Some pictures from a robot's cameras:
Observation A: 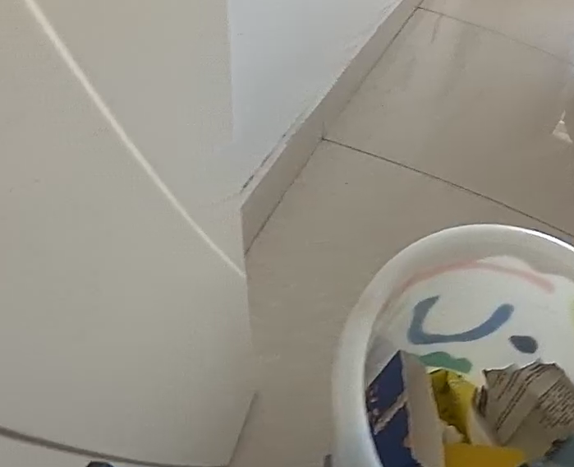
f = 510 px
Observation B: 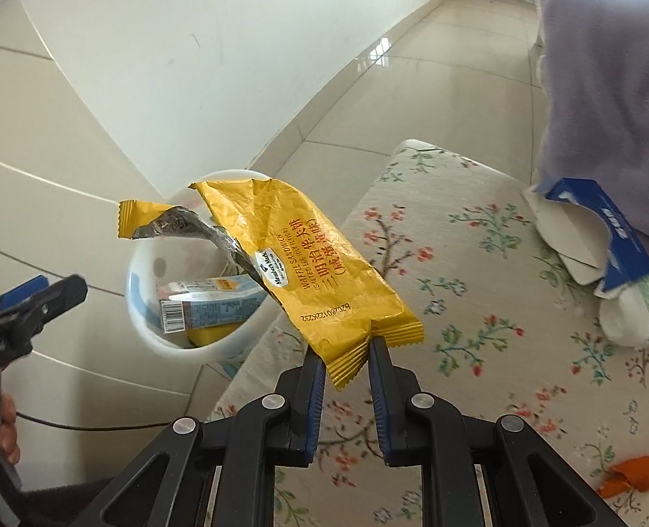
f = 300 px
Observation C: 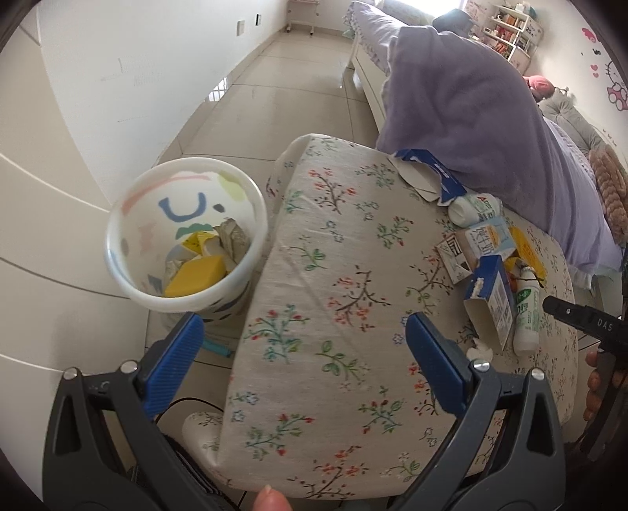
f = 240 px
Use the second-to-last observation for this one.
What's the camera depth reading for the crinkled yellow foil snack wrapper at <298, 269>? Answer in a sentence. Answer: The distance between the camera and the crinkled yellow foil snack wrapper at <298, 269> comes out to 0.122 m.
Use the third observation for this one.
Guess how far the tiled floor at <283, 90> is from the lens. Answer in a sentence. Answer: The tiled floor at <283, 90> has a depth from the camera of 1.001 m.
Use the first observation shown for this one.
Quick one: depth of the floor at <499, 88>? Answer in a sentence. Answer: The camera is separated from the floor at <499, 88> by 0.920 m.
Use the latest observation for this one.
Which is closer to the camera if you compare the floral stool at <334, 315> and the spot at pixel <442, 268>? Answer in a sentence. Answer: Depth-wise, of the floral stool at <334, 315> and the spot at pixel <442, 268>, the nearer is the floral stool at <334, 315>.
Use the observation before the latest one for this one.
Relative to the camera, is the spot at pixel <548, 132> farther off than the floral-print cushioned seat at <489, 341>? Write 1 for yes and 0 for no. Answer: 1
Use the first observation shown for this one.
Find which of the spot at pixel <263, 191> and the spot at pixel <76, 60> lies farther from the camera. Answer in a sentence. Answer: Between the spot at pixel <263, 191> and the spot at pixel <76, 60>, the more distant from the lens is the spot at pixel <263, 191>.
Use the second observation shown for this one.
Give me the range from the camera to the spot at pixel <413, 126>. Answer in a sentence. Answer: The z-distance from the camera to the spot at pixel <413, 126> is 0.706 m.
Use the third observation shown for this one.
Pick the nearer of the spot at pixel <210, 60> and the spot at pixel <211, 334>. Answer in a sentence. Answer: Depth-wise, of the spot at pixel <210, 60> and the spot at pixel <211, 334>, the nearer is the spot at pixel <211, 334>.
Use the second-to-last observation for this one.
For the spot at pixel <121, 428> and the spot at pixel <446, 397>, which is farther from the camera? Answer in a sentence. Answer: Depth comparison of the spot at pixel <121, 428> and the spot at pixel <446, 397>: the farther is the spot at pixel <121, 428>.
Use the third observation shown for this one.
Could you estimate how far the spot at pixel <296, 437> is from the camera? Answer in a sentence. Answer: The photo places the spot at pixel <296, 437> at a depth of 0.140 m.
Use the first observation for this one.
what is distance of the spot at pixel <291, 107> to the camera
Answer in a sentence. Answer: The scene depth at the spot at pixel <291, 107> is 0.645 m.
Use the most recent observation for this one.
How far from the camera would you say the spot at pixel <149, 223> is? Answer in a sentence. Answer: The photo places the spot at pixel <149, 223> at a depth of 0.289 m.
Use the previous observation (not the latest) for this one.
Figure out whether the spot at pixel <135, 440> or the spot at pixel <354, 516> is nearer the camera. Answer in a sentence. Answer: Of the spot at pixel <354, 516> and the spot at pixel <135, 440>, the camera is closer to the spot at pixel <354, 516>.
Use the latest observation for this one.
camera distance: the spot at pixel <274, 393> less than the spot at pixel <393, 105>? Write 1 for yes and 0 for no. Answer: 1
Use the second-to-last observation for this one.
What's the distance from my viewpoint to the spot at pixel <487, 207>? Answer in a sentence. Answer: Along the camera's viewing axis, the spot at pixel <487, 207> is 0.182 m out.
